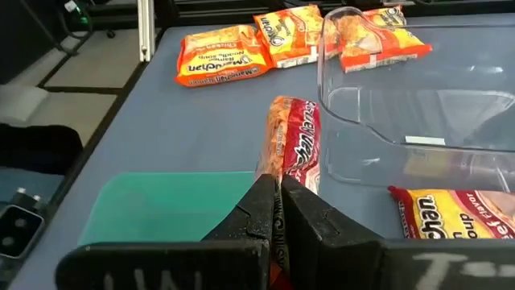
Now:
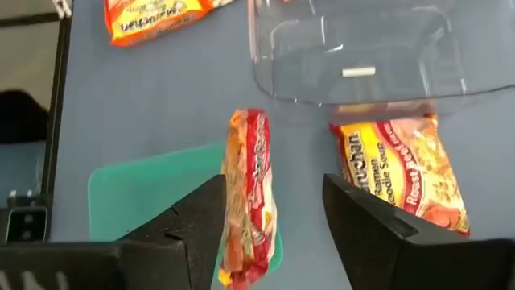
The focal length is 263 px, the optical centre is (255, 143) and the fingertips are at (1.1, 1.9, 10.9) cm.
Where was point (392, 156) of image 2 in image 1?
[484, 232]
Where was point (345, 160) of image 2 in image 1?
[414, 230]
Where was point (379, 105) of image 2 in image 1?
[458, 166]
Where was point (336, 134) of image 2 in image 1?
[400, 198]
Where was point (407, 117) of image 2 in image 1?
[497, 191]
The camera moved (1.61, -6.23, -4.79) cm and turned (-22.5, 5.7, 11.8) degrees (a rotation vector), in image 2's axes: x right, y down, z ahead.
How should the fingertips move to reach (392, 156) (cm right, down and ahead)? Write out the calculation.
Match in image 1: (484, 232)
Lens distortion: small
Without the rotation = (484, 232) rotated by (22.5, -5.7, -11.8) degrees = (440, 82)
Shift in y = 82 − 156 = -74 px
Pixels from centre = 82 − 143 = -61 px
Depth = (focal length × move down − pixels from centre × move ahead) ÷ shift = (263 × (-6.23) − (-61) × (-4.79)) ÷ (-74) = (-1638.49 − 292.19) ÷ (-74) = -1930.68 ÷ (-74) = 26.1 cm
Right of the camera = (x − centre x) × depth ÷ focal length = (392 − 255) × 26.1 ÷ 263 = 13.6 cm
Down from the camera = (y − centre y) × depth ÷ focal length = (156 − 143) × 26.1 ÷ 263 = 1.3 cm
From the fingertips = (right, down, depth) − fingertips = (13.6, 1.3, 26.1) − (1.1, 1.9, 10.9) = (12.5, -0.6, 15.2) cm
If I closed now, would that point be between the fingertips? no
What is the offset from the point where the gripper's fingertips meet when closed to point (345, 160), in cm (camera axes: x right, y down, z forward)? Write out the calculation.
Match in image 1: (414, 230)
Lens distortion: small
Without the rotation = (414, 230) rotated by (22.5, -5.7, -11.8) degrees = (380, 94)
Shift in y = 94 − 160 = -66 px
Pixels from centre = 94 − 143 = -49 px
Depth = (focal length × move down − pixels from centre × move ahead) ÷ shift = (263 × (-6.23) − (-49) × (-4.79)) ÷ (-66) = (-1638.49 − 234.71) ÷ (-66) = -1873.2 ÷ (-66) = 28.4 cm
Right of the camera = (x − centre x) × depth ÷ focal length = (345 − 255) × 28.4 ÷ 263 = 9.7 cm
Down from the camera = (y − centre y) × depth ÷ focal length = (160 − 143) × 28.4 ÷ 263 = 1.8 cm
From the fingertips = (right, down, depth) − fingertips = (9.7, 1.8, 28.4) − (1.1, 1.9, 10.9) = (8.6, -0.1, 17.5) cm
If I closed now, would that point be between the fingertips? no
